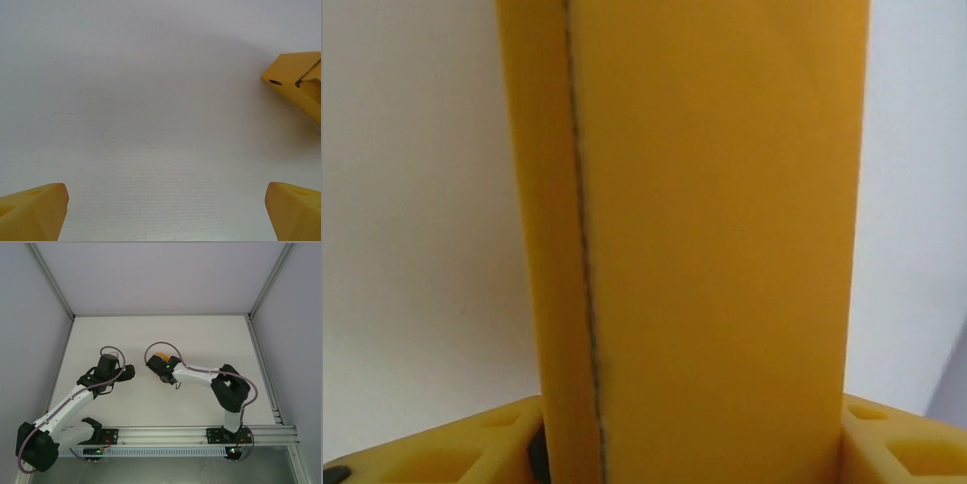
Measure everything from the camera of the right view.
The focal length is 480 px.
Robot, how far are your fingertips from the box near (704,225) (centimetres)? No need to be exact. Tell me briefly.
Answer:
About 5 centimeters straight-line.
